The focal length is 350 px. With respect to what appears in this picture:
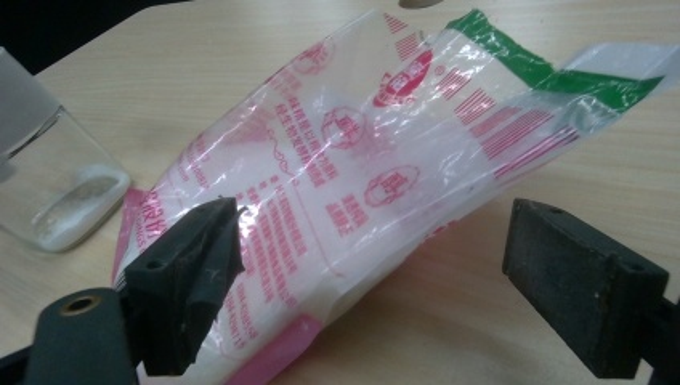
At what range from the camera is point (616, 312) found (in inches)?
2.48

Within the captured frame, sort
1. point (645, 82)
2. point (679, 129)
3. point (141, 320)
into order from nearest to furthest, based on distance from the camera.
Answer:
point (141, 320) → point (645, 82) → point (679, 129)

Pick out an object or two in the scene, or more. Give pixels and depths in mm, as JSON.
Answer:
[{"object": "bag", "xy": [385, 145], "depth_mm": 128}]

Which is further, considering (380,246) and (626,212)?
(626,212)

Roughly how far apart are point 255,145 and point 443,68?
81 millimetres

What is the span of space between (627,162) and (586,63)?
0.090 meters

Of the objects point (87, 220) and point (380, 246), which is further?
point (87, 220)

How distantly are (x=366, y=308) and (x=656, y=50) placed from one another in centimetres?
12.5

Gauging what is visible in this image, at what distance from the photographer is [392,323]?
14.1cm

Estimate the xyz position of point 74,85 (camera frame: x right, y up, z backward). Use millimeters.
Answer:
(-338, 136, -442)

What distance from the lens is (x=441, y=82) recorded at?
13.0cm

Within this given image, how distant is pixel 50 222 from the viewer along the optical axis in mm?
210

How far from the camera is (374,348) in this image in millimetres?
136

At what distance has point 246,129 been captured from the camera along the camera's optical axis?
5.90 inches

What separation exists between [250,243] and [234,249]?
2.8 cm

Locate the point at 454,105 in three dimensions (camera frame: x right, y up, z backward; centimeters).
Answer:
(4.1, 3.1, -12.4)

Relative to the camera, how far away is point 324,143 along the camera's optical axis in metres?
0.137

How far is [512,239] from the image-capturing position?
0.095 m
